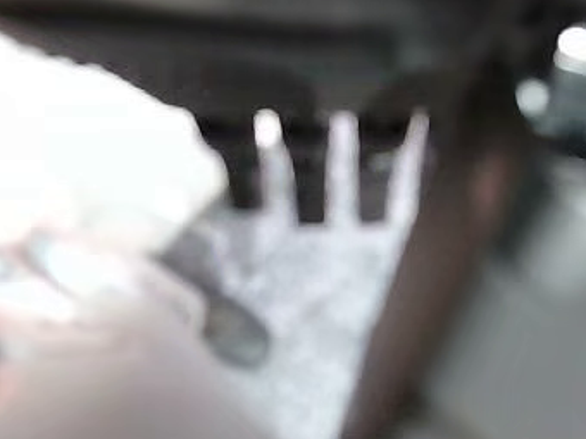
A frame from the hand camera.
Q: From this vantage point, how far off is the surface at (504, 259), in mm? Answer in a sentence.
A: Measured from the camera, the surface at (504, 259) is 53 mm away.
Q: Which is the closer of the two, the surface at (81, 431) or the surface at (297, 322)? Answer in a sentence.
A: Between the surface at (81, 431) and the surface at (297, 322), the one that comes first in depth is the surface at (81, 431).
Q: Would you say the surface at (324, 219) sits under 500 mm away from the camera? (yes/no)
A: yes
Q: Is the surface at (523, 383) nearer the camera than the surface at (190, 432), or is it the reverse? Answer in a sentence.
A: Looking at the surface at (523, 383) and the surface at (190, 432), what sits nearer the lens is the surface at (523, 383).
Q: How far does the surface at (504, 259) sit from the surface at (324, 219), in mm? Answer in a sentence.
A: The segment joining the surface at (324, 219) and the surface at (504, 259) has a length of 149 mm.
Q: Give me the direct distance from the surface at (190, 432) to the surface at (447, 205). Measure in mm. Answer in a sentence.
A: Between the surface at (190, 432) and the surface at (447, 205), the distance is 81 mm.
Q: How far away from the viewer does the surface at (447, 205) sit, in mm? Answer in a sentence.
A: Seen from the camera, the surface at (447, 205) lies at a depth of 63 mm.
